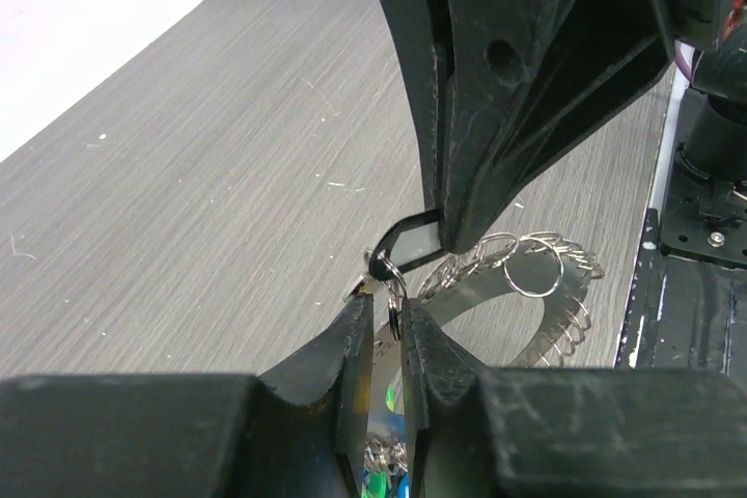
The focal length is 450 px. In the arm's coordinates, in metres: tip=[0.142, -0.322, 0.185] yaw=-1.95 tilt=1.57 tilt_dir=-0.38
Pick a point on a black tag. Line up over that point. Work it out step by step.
Black tag: pixel (415, 241)
Where the gripper would land: (385, 305)
Gap right in the image ≈ 0.014 m
Gap up in the image ≈ 0.006 m
Image right, in the arm's axes = (cos(yaw), sin(yaw)) = (cos(-1.95), sin(-1.95)) = (-0.370, -0.929)
Image up, in the arm's axes = (-sin(yaw), cos(yaw)) = (0.929, -0.370)
Move = gap right × image right + gap up × image up = 0.014 × (-0.370, -0.929) + 0.006 × (0.929, -0.370) = (0.000, -0.015) m
Target = tip + move = (0.142, -0.322) + (0.000, -0.015) = (0.142, -0.337) m
Distance to move = √(0.000² + (-0.015)²) = 0.015 m
Lined up to begin with (within 0.02 m)? 0.015 < 0.02, so yes
